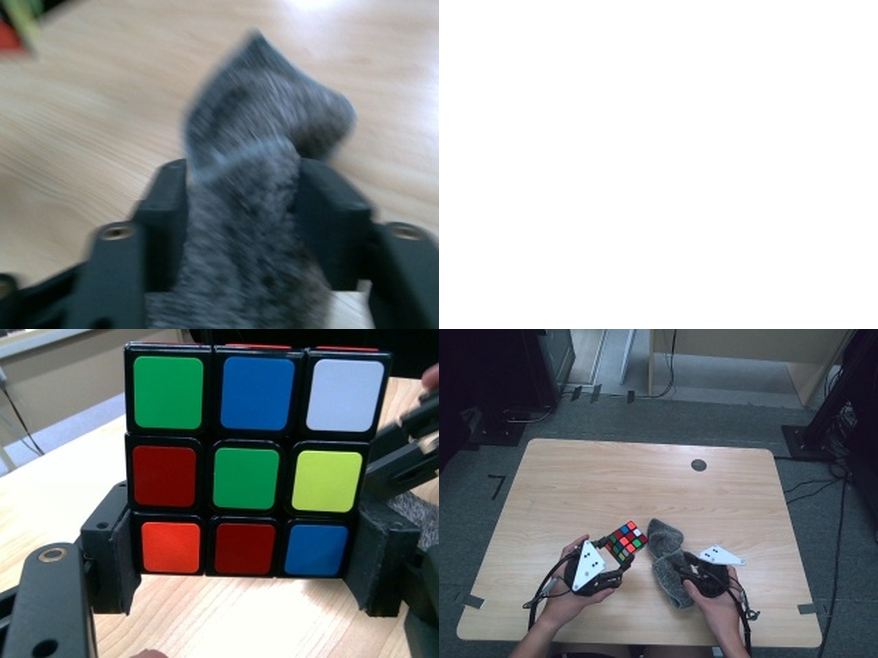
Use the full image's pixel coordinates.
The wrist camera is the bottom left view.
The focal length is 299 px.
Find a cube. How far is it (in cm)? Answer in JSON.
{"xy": [253, 469], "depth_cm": 7.8}
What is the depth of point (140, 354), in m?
0.07
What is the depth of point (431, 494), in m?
0.26
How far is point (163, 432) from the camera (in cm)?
7.6
